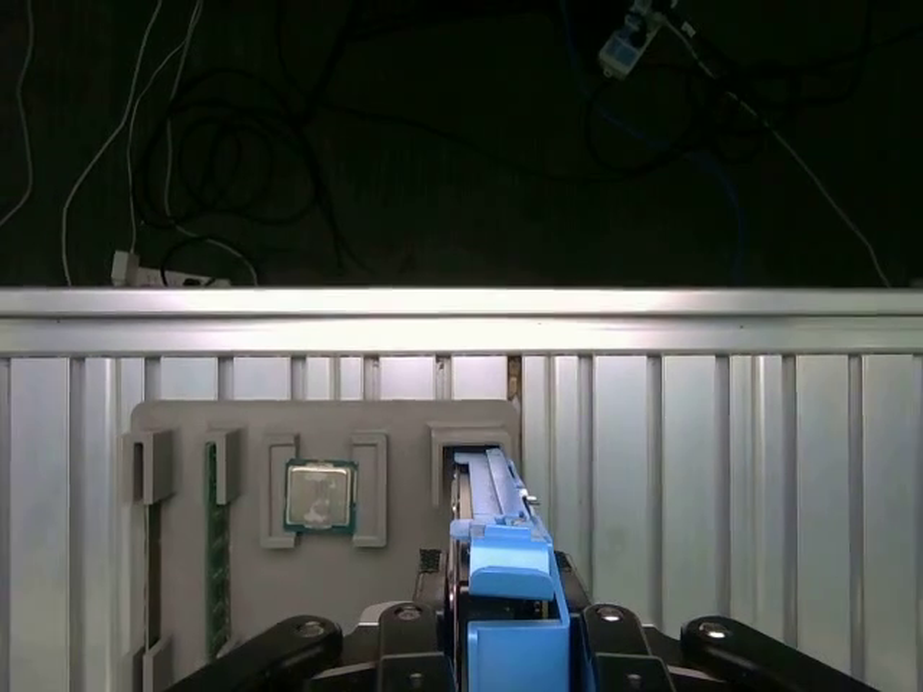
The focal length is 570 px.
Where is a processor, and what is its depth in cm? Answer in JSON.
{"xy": [319, 498], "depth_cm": 29.4}
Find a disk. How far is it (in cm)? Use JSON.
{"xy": [505, 578], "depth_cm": 12.2}
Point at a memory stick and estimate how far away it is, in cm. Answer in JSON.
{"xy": [218, 554], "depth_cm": 28.9}
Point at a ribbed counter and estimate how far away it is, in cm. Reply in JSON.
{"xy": [721, 462], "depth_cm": 32.6}
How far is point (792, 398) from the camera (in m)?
0.329
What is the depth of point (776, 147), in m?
1.187
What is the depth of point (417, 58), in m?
1.145
